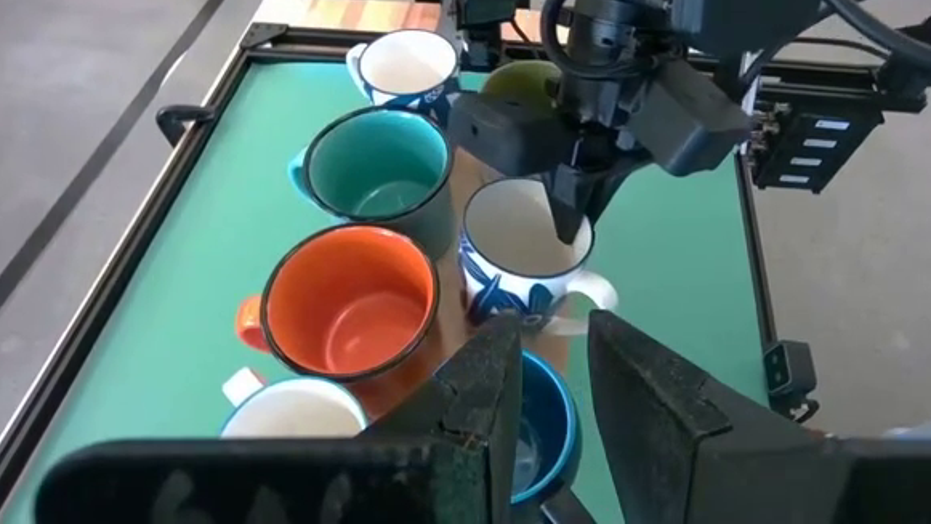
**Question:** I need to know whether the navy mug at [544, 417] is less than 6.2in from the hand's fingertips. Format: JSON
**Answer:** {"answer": false}

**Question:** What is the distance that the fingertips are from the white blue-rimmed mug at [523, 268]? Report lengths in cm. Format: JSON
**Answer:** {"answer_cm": 23.9}

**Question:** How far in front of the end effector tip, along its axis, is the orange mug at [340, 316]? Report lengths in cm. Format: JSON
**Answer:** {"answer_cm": 26.4}

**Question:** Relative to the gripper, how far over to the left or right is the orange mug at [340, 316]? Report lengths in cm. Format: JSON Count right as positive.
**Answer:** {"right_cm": -14.2}

